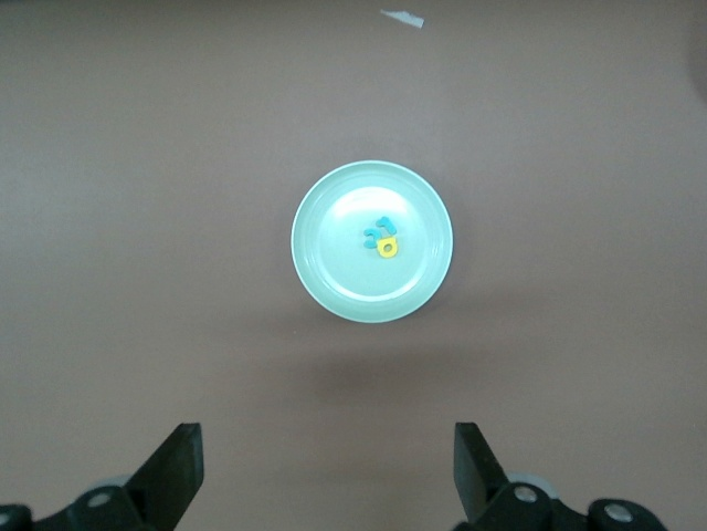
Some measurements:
(1) Are you pointing at the blue plate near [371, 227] closely enough that the miss is under 50 millimetres? Reply YES or NO.
Solution: NO
(2) Teleop check — nudging the hand 200 millimetres forward, would it still be short of the blue plate? Reply YES or NO.
Solution: YES
